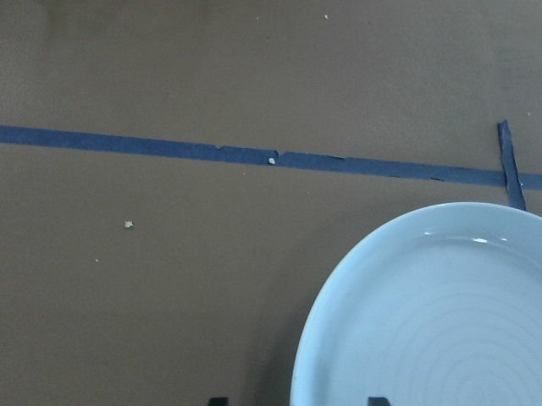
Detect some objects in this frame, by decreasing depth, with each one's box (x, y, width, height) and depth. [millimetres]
1. blue tape strip: [498, 120, 29, 91], 220 mm
2. blue tape strip: [0, 126, 542, 63], 195 mm
3. white plate: [290, 203, 252, 203], 186 mm

